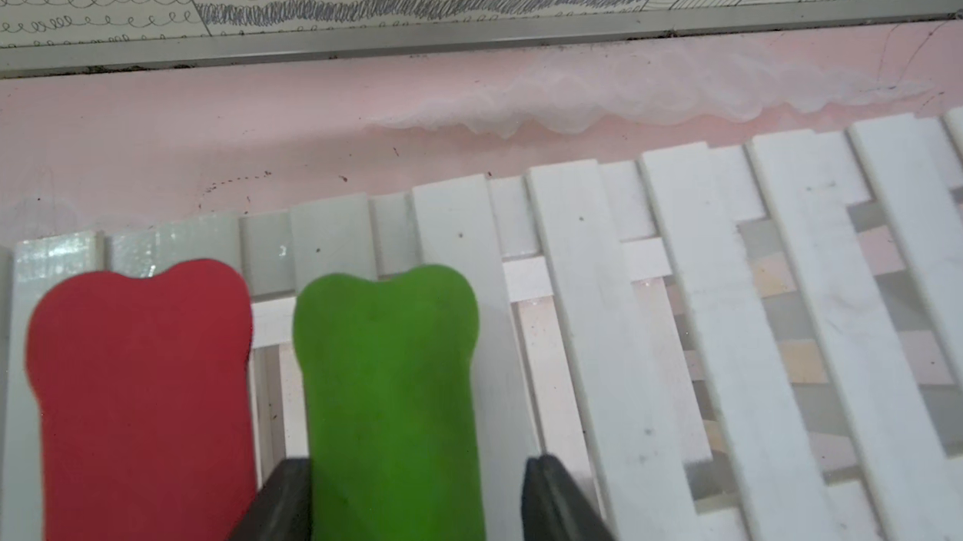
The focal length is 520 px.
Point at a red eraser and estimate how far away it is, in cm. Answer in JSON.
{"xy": [145, 424], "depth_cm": 9.4}
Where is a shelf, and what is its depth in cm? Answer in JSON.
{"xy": [815, 304], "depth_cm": 12.8}
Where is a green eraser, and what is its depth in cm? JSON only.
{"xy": [384, 353], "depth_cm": 9.7}
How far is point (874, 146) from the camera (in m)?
0.142
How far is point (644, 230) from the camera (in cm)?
13.3
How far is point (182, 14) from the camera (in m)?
0.446
